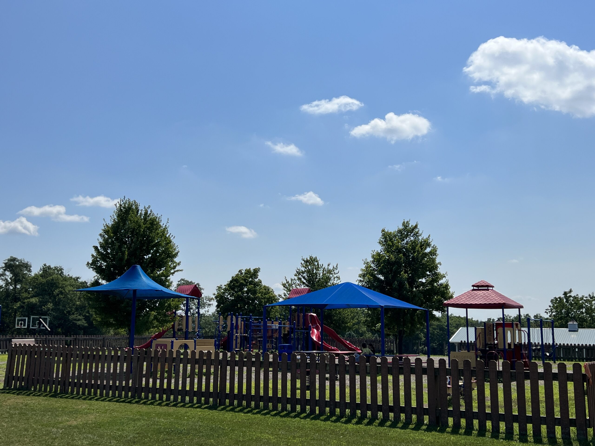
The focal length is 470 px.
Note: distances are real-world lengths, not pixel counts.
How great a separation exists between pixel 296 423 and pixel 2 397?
7.47 metres

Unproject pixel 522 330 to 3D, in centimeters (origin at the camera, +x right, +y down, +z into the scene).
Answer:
(898, 430, 1878)

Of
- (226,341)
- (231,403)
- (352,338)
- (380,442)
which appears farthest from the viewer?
(352,338)

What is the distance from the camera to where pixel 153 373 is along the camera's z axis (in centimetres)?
1000

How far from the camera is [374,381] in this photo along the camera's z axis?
7.92 meters

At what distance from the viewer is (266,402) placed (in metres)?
8.71

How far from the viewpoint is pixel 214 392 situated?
928 centimetres

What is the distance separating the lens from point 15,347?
12500mm

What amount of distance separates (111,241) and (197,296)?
17.9 feet

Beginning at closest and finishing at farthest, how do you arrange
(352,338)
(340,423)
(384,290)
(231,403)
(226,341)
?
(340,423), (231,403), (226,341), (384,290), (352,338)

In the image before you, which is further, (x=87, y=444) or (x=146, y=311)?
(x=146, y=311)

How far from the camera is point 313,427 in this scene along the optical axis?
23.7ft

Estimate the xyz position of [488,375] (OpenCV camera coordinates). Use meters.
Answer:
(2.98, 2.38, 7.33)

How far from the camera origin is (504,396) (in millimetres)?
6898

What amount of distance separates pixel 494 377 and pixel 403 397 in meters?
2.94

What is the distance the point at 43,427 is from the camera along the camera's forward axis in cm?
737

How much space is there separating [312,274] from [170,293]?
2373 cm

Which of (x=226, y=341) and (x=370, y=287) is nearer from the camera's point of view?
(x=226, y=341)

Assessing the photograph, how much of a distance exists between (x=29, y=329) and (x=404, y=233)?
69.8 m

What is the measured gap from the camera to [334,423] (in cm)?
755

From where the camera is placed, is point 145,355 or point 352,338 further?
point 352,338

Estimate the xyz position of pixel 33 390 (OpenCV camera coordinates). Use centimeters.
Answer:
(-656, 416, 1170)

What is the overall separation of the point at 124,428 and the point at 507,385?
580cm
